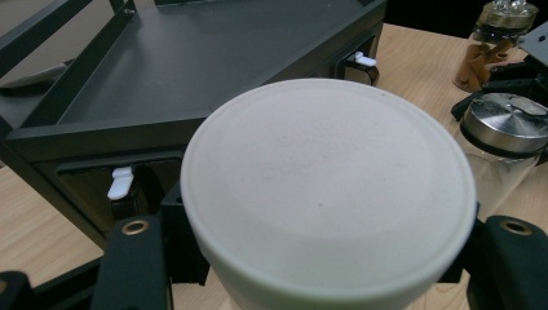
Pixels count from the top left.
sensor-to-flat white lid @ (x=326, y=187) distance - 0.070 meters
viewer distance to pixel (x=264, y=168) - 0.075 meters
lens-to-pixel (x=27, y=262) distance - 0.271 meters
